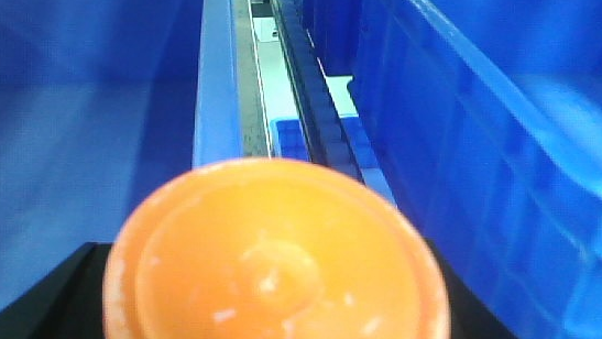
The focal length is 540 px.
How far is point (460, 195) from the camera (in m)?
0.323
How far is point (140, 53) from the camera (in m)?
0.597
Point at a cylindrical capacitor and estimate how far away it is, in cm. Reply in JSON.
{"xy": [277, 282], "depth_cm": 7.7}
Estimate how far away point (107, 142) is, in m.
0.509
